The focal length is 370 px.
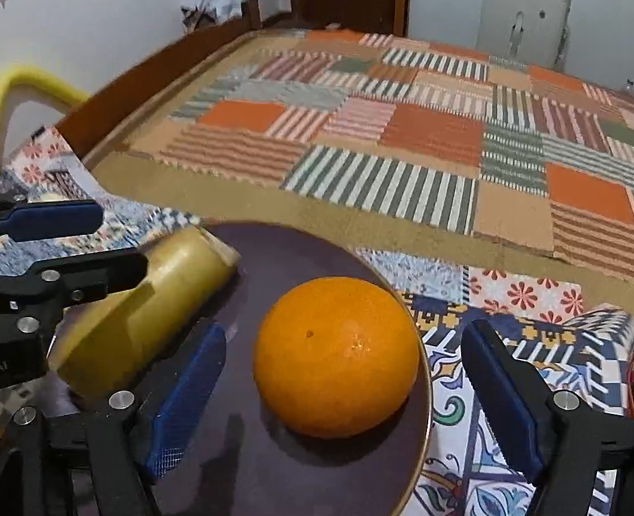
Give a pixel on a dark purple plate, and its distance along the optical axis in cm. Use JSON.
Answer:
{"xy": [291, 493], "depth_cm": 12.9}

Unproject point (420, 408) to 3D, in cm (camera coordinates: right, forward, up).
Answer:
(4.0, 13.5, -6.0)

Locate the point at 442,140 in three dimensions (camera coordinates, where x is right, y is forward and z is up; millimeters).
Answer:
(224, 612, 209)

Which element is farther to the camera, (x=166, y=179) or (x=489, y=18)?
(x=489, y=18)

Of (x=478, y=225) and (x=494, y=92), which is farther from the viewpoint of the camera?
(x=494, y=92)

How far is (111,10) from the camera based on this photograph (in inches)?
43.27

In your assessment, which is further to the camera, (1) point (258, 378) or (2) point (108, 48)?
(2) point (108, 48)

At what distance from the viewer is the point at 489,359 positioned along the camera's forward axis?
92mm

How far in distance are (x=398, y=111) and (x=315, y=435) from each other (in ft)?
2.230

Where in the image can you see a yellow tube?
(12,88)

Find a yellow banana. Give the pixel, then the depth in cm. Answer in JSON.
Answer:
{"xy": [154, 307], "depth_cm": 16.0}

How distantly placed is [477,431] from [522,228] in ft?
1.336

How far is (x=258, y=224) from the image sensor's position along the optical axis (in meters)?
0.212

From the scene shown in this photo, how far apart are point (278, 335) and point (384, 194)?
1.412ft

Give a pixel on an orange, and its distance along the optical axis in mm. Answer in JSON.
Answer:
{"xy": [337, 356], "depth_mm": 118}

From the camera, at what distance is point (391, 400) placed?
120 mm

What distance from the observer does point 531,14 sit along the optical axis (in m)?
1.036

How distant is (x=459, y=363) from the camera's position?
17.2cm

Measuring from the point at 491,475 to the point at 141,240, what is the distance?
0.258m

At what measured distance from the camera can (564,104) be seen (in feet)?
2.339

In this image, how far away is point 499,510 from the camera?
12.1cm
